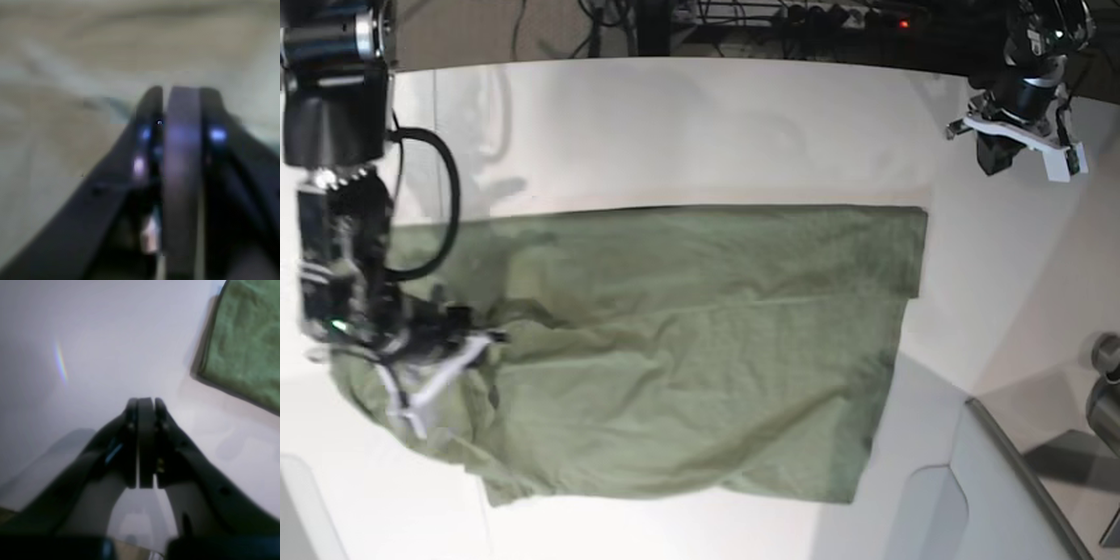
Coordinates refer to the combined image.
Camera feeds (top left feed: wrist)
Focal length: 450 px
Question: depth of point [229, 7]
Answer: Somewhere near 17.6cm.

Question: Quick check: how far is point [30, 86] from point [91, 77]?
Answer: The distance is about 3.1cm.

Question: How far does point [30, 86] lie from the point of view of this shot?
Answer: Somewhere near 21.4cm.

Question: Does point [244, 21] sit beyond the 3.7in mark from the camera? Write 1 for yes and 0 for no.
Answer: 1

